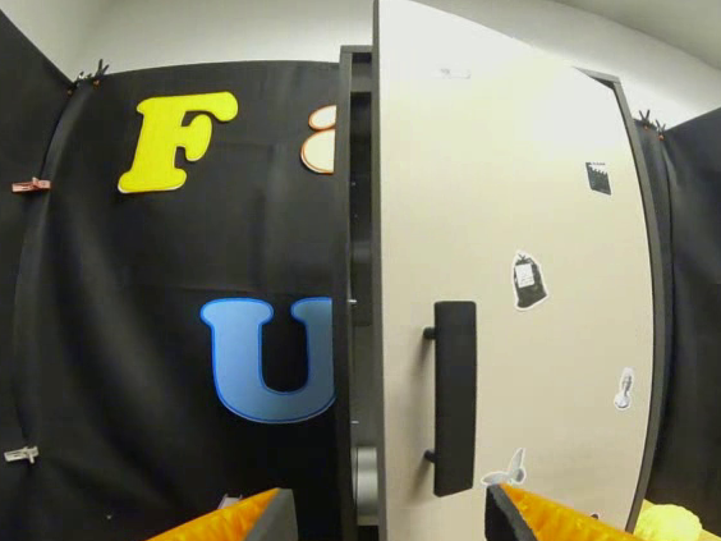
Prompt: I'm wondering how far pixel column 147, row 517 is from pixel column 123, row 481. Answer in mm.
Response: 120 mm

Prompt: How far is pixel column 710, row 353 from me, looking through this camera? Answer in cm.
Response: 73.1 cm

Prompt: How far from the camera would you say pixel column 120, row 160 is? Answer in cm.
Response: 84.2 cm

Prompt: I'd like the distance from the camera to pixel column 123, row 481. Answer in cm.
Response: 73.5 cm

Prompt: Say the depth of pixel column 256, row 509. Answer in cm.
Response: 11.9 cm

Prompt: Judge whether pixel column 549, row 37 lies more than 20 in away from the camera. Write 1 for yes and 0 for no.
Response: 1

